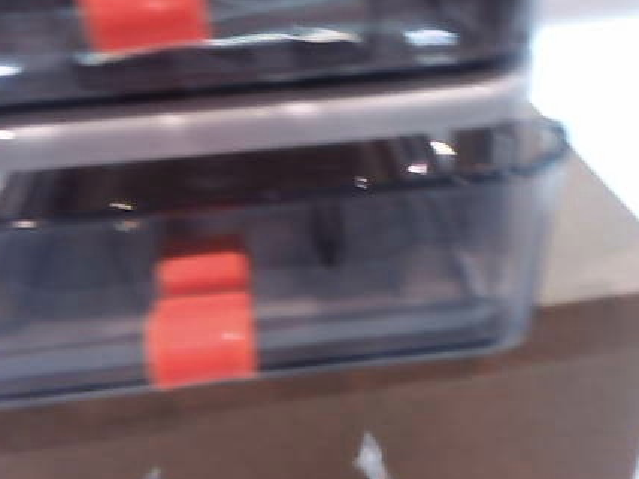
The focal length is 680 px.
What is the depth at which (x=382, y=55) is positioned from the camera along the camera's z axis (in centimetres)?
12.6

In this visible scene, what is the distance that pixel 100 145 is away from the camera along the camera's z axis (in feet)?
0.407

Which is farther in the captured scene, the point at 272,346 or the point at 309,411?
the point at 309,411

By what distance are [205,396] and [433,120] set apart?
0.088 m

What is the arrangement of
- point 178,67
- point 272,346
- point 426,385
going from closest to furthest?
point 178,67 < point 272,346 < point 426,385

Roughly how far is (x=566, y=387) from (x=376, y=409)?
49 mm

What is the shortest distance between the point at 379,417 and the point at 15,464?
9.6 centimetres

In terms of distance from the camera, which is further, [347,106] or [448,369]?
[448,369]

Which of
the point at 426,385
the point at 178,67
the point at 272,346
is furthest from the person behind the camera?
the point at 426,385

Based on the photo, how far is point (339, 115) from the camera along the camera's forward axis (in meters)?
0.126

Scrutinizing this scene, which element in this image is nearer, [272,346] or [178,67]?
[178,67]

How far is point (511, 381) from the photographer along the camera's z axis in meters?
0.172

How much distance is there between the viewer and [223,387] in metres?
0.166

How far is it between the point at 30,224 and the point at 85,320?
25 millimetres

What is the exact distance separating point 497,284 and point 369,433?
0.199 ft

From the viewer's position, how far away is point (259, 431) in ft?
0.582

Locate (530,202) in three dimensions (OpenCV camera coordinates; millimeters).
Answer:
(41, -7, 133)

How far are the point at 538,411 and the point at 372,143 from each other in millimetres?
90

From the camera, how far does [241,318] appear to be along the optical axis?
0.124 m

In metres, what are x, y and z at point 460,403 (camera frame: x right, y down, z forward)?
(0.037, 0.043, 0.176)

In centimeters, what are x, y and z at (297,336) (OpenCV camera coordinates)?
(-0.5, 2.1, 14.6)

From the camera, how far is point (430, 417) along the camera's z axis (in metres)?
0.178

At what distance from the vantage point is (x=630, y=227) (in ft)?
0.596
